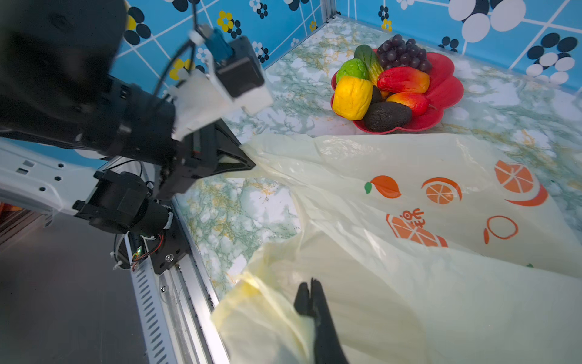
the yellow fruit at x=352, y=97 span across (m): 0.063
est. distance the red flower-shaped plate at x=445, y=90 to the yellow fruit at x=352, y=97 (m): 0.200
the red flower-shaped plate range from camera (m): 0.402
